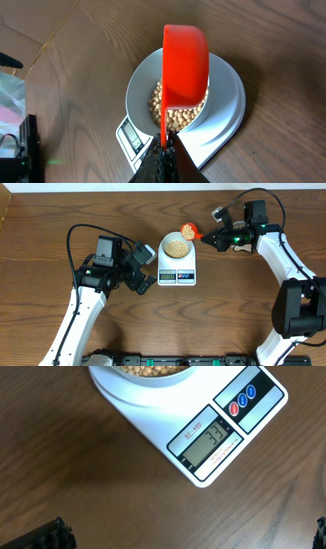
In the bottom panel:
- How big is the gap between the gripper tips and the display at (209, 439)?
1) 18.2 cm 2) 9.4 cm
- 1
